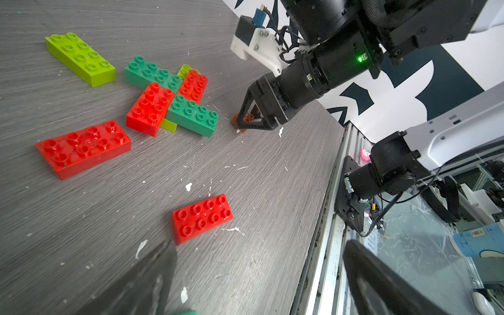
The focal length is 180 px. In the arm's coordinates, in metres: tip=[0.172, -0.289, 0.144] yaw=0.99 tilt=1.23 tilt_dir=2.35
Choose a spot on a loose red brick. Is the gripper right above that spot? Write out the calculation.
Loose red brick: pixel (201, 216)
Where the gripper would land: (192, 279)
Offset right in the image ~ -0.007 m (measured in the arm's xy plane; from this camera angle, the point appears right of the landing spot)
Offset up in the image ~ 0.053 m
Image right, in the arm's axes = (cos(yaw), sin(yaw)) = (cos(0.99), sin(0.99)) = (0.549, 0.836)
Image up, in the arm's axes = (-sin(yaw), cos(yaw)) = (-0.836, 0.549)
Move = offset right * image right + offset up * image up = -0.007 * (0.549, 0.836) + 0.053 * (-0.836, 0.549) = (-0.048, 0.023) m
Goal = tip + move = (0.172, -0.289) + (-0.048, 0.023) = (0.124, -0.266) m
Distance to move = sqrt((-0.048)**2 + 0.023**2) = 0.053 m
Lined up (within 0.02 m)? 0.053 >= 0.02, so no
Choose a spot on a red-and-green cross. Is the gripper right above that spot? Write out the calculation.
Red-and-green cross: pixel (168, 98)
Where the gripper would land: (192, 279)
Offset right in the image ~ -0.084 m
Offset up in the image ~ 0.181 m
Image right, in the arm's axes = (cos(yaw), sin(yaw)) = (cos(0.99), sin(0.99)) = (0.549, 0.836)
Image up, in the arm's axes = (-sin(yaw), cos(yaw)) = (-0.836, 0.549)
Move = offset right * image right + offset up * image up = -0.084 * (0.549, 0.836) + 0.181 * (-0.836, 0.549) = (-0.197, 0.029) m
Goal = tip + move = (0.172, -0.289) + (-0.197, 0.029) = (-0.025, -0.260) m
Distance to move = sqrt((-0.197)**2 + 0.029**2) = 0.199 m
Lined up (within 0.02 m)? 0.199 >= 0.02, so no
